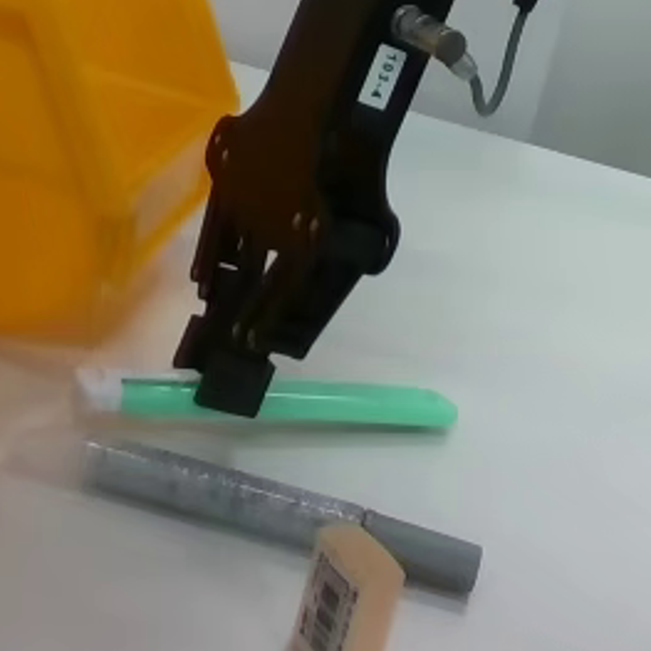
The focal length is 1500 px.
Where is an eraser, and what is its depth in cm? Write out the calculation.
Pixel: (352, 587)
Endpoints: (302, 599), (393, 622)
Size in the image = sqrt((393 - 302)^2 + (622 - 599)^2) = 94 px
Actual size ≈ 2.3 cm
Distance = focal length * actual size / size in the image = 1500 * 2.3 / 94 = 36.7 cm
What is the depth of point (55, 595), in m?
0.36
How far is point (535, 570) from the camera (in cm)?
41.7
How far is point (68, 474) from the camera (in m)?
0.41
